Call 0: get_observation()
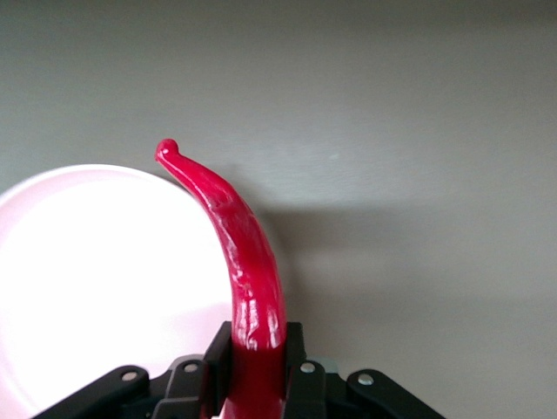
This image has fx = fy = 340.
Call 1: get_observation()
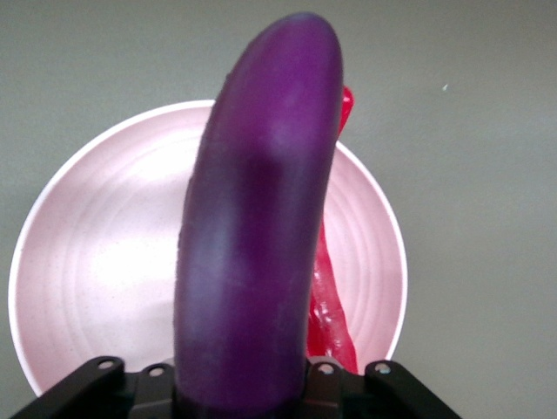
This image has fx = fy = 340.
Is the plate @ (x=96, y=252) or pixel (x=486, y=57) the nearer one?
The plate @ (x=96, y=252)

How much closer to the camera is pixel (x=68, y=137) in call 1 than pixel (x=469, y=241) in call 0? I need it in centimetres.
4.4 cm

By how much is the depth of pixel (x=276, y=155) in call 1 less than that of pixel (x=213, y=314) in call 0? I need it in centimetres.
14.8 cm

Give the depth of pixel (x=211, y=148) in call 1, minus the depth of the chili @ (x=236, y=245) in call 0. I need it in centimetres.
-7.3 cm

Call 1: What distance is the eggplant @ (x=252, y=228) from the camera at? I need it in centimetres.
Approximately 7.0 cm

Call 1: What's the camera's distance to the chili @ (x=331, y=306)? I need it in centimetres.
Approximately 16.7 cm

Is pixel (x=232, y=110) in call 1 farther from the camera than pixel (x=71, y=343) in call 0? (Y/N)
N

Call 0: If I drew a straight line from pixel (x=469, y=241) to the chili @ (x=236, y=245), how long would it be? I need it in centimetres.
Approximately 15.8 cm

